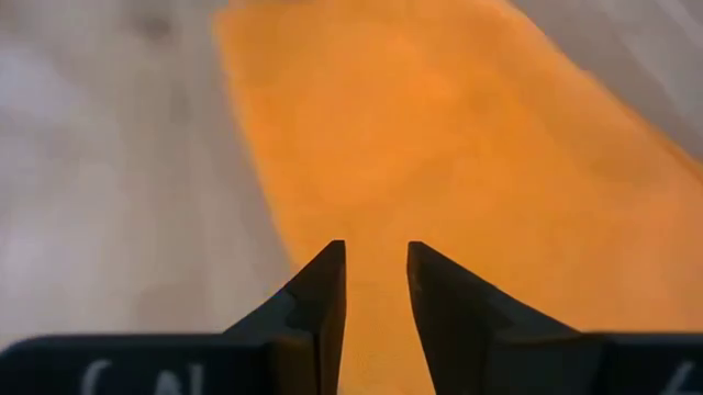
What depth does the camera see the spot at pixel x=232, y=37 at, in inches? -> The depth is 10.8 in.
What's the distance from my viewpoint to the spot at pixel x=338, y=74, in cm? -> Looks like 24.3 cm.
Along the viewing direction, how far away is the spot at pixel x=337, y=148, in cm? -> The camera is 22.2 cm from the spot at pixel x=337, y=148.
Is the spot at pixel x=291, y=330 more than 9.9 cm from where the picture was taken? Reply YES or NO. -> NO
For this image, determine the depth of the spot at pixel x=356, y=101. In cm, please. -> Depth: 23.2 cm.
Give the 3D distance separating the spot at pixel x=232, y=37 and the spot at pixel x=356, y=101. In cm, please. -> Roughly 12.1 cm in a straight line.
